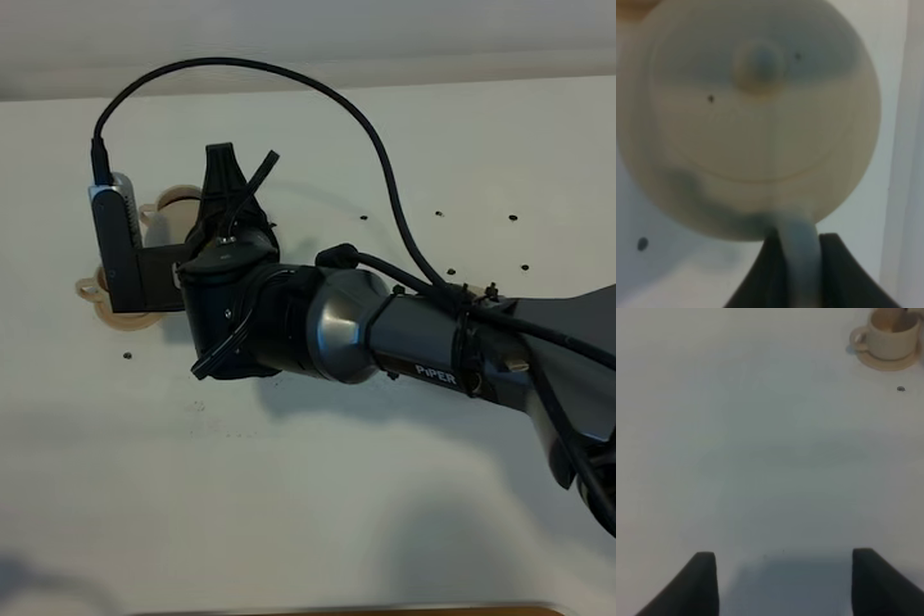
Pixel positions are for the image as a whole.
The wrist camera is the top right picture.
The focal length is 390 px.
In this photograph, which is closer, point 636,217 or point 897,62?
point 636,217

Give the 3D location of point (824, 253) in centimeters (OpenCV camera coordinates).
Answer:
(1.4, 2.6, 10.1)

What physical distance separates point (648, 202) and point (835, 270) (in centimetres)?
12.6

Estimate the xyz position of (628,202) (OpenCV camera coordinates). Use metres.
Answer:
(-0.066, 0.023, 0.186)

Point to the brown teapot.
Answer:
(747, 115)

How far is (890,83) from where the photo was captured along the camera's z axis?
1.160 ft

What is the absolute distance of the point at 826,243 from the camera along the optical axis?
0.107 m

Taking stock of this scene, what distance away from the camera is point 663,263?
0.209m

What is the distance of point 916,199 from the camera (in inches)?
16.56

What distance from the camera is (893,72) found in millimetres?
353

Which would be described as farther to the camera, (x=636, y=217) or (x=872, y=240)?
(x=872, y=240)

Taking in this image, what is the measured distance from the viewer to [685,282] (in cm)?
22.3

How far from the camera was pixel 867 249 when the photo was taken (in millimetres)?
387

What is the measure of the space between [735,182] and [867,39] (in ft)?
0.668

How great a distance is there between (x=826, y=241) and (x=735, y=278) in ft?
0.534

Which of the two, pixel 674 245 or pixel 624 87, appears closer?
pixel 624 87

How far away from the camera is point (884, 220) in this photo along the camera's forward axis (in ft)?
1.323

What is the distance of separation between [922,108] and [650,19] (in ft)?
1.003
